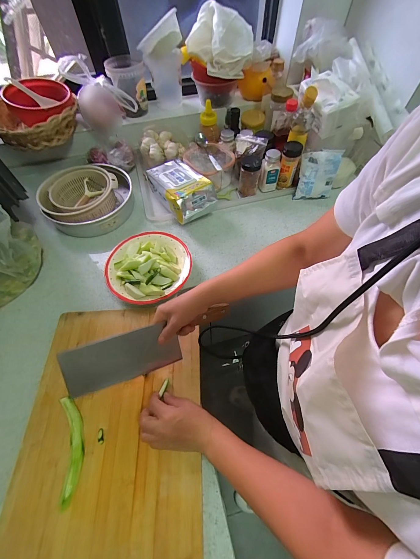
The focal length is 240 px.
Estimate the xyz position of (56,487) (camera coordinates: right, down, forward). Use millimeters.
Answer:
(-249, 338, 390)

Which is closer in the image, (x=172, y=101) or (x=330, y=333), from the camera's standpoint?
(x=330, y=333)

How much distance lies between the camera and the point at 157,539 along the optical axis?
0.355 m

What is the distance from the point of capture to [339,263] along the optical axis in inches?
10.05

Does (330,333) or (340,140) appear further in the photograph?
(340,140)

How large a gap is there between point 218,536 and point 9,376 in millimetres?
481

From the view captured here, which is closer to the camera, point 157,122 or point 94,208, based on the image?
point 94,208

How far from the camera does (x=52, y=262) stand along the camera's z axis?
0.640m

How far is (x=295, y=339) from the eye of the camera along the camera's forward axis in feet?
1.070

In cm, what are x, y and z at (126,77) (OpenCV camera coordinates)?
(-24.2, -59.0, 70.1)

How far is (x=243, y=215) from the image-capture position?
723 millimetres

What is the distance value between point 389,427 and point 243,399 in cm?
109.1

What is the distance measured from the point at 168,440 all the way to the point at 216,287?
257mm

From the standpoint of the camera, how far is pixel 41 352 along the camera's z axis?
0.521 metres

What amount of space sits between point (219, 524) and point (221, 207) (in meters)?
0.700

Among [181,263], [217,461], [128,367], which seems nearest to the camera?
[217,461]

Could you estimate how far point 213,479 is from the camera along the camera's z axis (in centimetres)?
41.1

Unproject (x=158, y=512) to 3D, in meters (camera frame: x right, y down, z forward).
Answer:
(-0.079, 0.359, 0.370)

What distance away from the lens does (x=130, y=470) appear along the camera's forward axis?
1.315 ft

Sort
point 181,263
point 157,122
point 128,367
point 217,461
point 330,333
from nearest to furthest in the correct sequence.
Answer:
point 330,333, point 217,461, point 128,367, point 181,263, point 157,122

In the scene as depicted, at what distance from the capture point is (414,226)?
0.606 feet

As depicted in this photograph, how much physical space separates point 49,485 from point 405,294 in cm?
56.2

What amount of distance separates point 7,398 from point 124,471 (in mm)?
274
